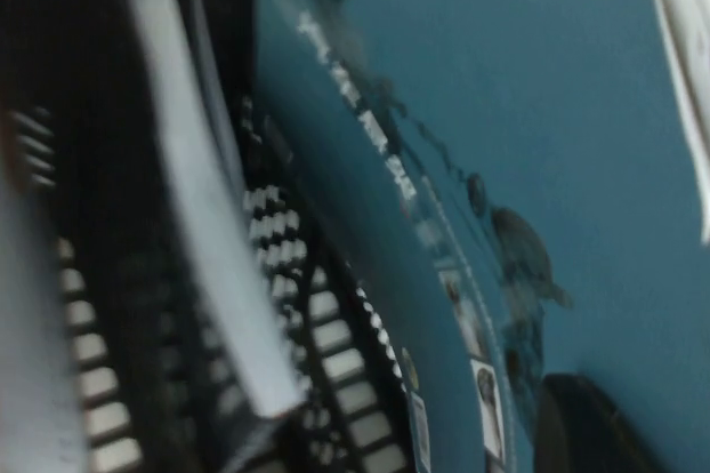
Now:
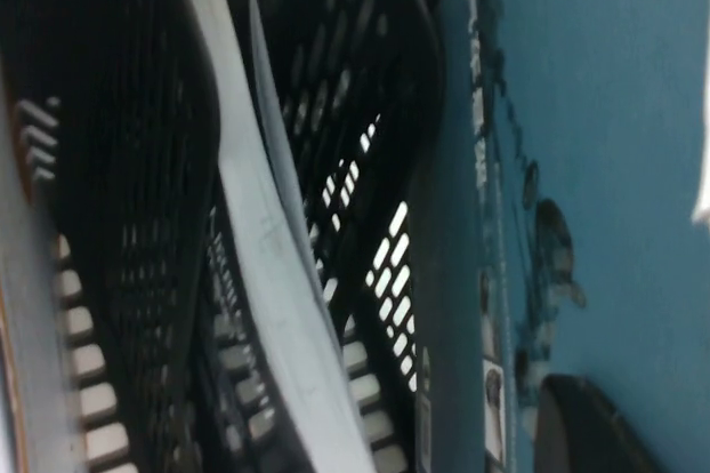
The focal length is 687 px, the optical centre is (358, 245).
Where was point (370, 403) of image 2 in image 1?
[355, 375]
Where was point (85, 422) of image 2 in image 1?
[87, 402]
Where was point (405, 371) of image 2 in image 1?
[385, 343]
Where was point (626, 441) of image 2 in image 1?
on the gripper
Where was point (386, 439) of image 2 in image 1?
[372, 406]
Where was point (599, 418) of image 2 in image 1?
on the gripper
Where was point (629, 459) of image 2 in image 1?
on the gripper
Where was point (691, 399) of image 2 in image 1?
on the gripper
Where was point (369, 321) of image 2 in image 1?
[350, 300]
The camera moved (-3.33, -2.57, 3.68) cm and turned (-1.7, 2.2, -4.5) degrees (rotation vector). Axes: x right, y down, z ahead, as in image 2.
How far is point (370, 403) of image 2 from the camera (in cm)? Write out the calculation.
In image 1: (355, 375)
Lens distortion: small
With the camera's turn undone = (355, 375) rotated by (1.7, -2.2, 4.5) degrees = (319, 352)
Parallax in x = 319 - 370 = -51 px
Pixels from centre = 319 - 358 = -39 px
Depth = (focal length × move right - pixels from centre × move ahead) / parallax = (687 × (-3.33) - (-39) × 3.68) / (-51) = (-2287.71 - (-143.52)) / (-51) = -2144.19 / (-51) = 42.0 cm
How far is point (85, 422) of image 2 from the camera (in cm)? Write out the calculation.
In image 1: (87, 402)
Lens distortion: small
With the camera's turn undone = (87, 402) rotated by (1.7, -2.2, 4.5) degrees = (47, 360)
Parallax in y = 360 - 422 = -62 px
Pixels from centre = 360 - 245 = 115 px
Depth = (focal length × move down - pixels from centre × move ahead) / parallax = (687 × (-2.57) - 115 × 3.68) / (-62) = (-1765.59 - 423.2) / (-62) = -2188.79 / (-62) = 35.3 cm
